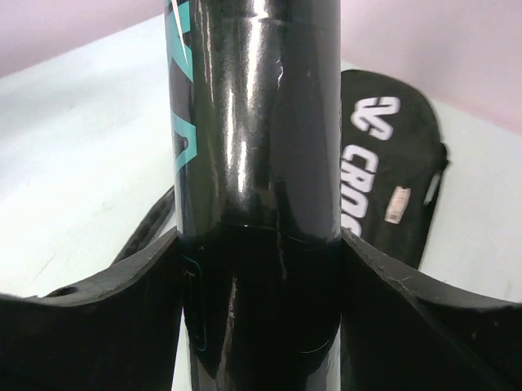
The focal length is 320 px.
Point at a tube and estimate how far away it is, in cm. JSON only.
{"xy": [254, 73], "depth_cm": 9.4}
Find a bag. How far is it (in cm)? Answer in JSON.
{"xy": [394, 162], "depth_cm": 47.6}
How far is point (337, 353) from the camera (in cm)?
12.0
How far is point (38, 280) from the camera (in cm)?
36.1
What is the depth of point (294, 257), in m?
0.101
